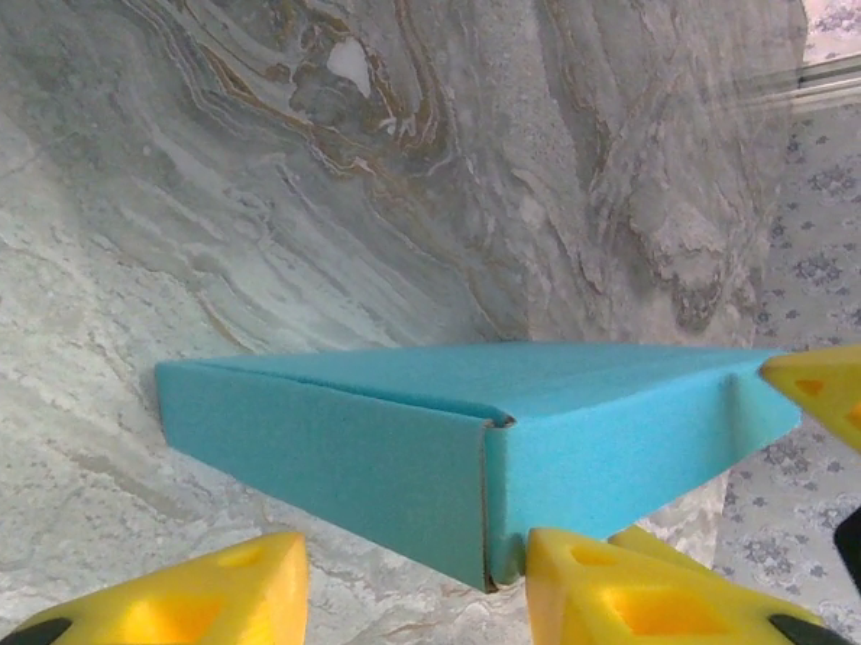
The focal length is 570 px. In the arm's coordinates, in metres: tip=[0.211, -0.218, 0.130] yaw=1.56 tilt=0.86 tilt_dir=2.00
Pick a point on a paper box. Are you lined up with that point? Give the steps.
Paper box: at (413, 449)
Spot straight below the gripper: (138, 432)
Offset right in the picture: about 0.005 m
Offset up in the picture: about 0.017 m (as if seen from straight overhead; perspective puts the point's pixel below the landing spot)
Picture right, in the arm's axes = (cos(yaw), sin(yaw)) = (cos(1.56), sin(1.56)) = (0.011, 1.000)
Picture up, in the arm's axes = (-sin(yaw), cos(yaw)) = (-1.000, 0.011)
Move = offset right * picture right + offset up * picture up = 0.005 * (0.011, 1.000) + 0.017 * (-1.000, 0.011) = (-0.017, 0.005) m
New position = tip + move = (0.211, -0.218) + (-0.017, 0.005) = (0.194, -0.213) m
Distance to move = sqrt((-0.017)^2 + 0.005^2) = 0.018 m
Lined up (within 0.02 m)? 0.018 < 0.02, so yes
